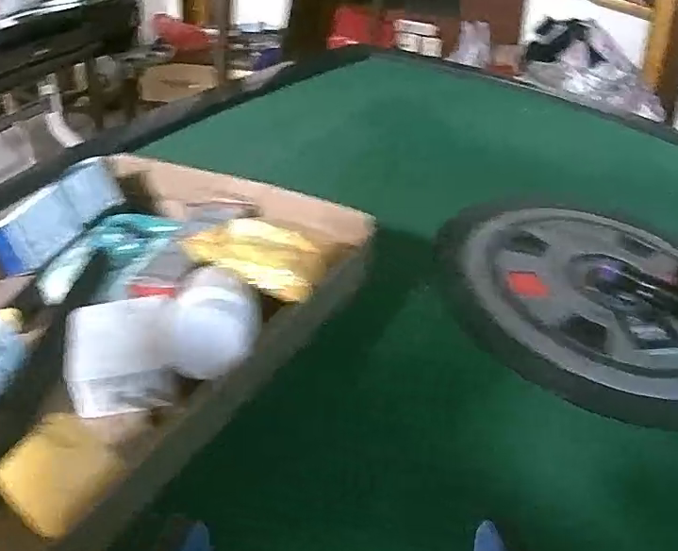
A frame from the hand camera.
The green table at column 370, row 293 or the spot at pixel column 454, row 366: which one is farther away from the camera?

the green table at column 370, row 293

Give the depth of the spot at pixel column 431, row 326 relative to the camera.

approx. 286 mm

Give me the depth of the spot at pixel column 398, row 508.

approx. 199 mm

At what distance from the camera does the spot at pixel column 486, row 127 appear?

approx. 543 mm

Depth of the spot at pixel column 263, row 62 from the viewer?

approx. 2263 mm

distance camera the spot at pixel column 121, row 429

approx. 216 mm

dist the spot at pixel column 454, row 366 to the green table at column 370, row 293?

approx. 66 mm

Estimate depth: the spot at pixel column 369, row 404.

approx. 242 mm

